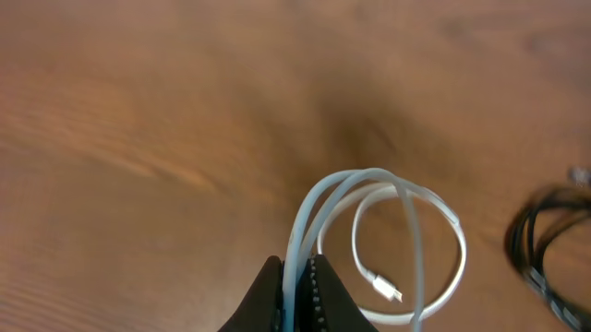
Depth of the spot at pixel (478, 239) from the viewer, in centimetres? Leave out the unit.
26.6

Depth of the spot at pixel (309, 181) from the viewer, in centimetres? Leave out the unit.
28.7

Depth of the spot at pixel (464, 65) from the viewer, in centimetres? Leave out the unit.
33.9

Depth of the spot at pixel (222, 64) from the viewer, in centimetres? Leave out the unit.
34.1

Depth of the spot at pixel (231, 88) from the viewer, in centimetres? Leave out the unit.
32.8

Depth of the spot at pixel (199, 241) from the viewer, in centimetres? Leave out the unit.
26.6

